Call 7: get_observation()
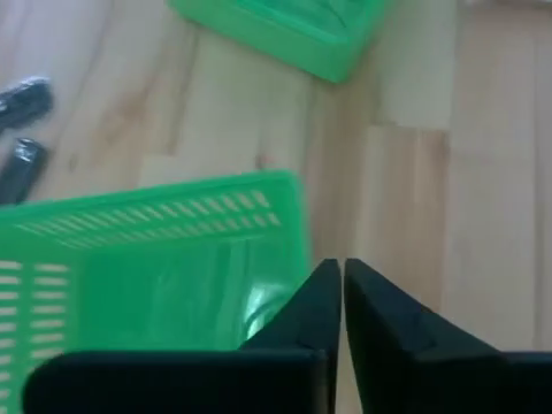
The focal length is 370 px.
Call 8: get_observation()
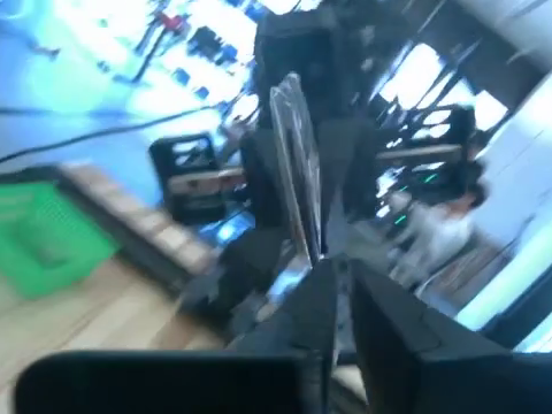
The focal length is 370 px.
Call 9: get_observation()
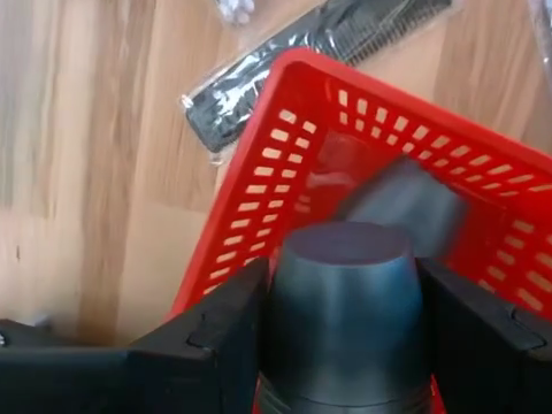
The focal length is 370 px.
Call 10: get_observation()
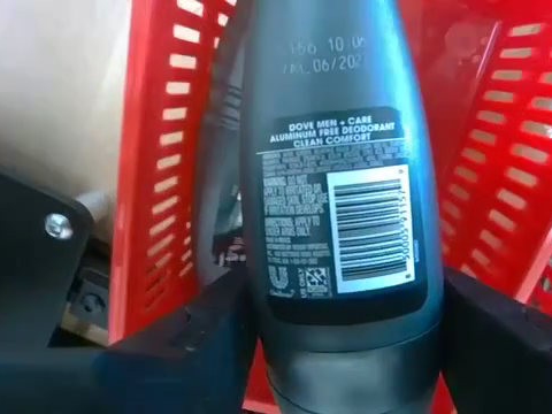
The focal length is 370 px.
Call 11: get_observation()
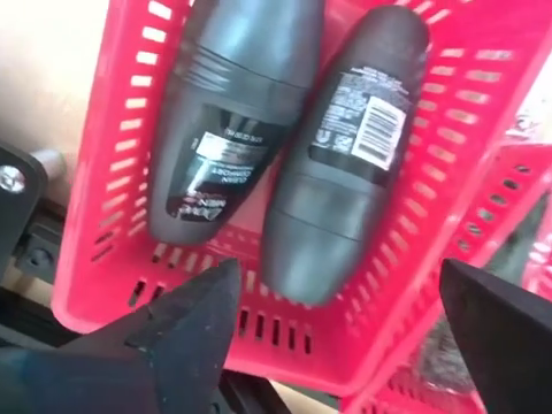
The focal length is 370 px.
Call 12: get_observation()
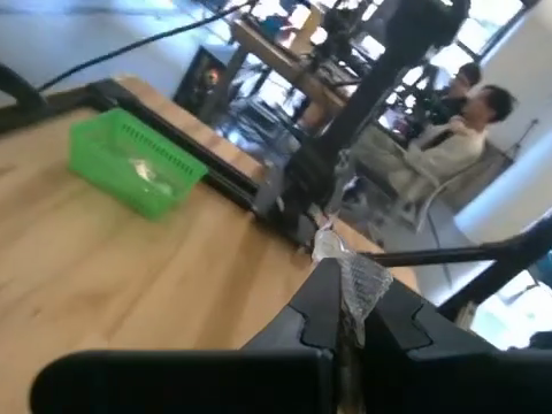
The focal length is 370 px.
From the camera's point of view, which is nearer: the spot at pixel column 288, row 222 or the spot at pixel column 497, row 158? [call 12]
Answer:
spot at pixel column 288, row 222
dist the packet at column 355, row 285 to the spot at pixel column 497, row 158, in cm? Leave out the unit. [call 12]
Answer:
514.8
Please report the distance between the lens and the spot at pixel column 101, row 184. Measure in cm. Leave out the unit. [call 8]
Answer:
75.5
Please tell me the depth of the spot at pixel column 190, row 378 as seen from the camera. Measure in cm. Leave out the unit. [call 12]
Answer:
3.5
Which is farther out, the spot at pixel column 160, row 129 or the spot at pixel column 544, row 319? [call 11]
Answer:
spot at pixel column 160, row 129
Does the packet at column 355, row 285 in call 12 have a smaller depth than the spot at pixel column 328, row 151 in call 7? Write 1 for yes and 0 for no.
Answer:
1
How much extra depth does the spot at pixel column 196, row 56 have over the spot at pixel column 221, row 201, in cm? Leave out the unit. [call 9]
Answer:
5.8
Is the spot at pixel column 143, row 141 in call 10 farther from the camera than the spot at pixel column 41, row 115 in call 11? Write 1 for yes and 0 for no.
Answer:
0
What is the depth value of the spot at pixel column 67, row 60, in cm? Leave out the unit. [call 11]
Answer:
15.5
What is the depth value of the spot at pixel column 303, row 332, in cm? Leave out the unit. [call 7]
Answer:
6.3
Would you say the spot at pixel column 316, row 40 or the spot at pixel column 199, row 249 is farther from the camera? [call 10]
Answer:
spot at pixel column 199, row 249
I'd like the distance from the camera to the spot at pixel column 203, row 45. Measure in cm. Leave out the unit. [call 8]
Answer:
429.9
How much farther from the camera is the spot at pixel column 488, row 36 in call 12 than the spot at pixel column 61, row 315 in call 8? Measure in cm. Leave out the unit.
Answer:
343.0
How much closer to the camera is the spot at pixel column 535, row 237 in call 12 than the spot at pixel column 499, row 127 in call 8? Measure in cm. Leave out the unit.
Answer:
324.6
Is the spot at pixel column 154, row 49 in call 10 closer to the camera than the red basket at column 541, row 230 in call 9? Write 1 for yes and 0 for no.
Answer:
1
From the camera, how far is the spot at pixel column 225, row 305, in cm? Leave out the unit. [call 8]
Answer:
59.6
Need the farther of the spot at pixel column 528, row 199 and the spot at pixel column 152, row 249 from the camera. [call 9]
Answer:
spot at pixel column 152, row 249
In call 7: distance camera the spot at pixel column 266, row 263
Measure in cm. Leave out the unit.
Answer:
19.7
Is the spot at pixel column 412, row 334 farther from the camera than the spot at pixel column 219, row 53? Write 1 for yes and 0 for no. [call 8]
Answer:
0
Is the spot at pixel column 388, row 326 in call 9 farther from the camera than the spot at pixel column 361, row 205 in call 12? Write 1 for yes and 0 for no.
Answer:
0
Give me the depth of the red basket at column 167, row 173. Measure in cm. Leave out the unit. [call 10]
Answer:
11.1
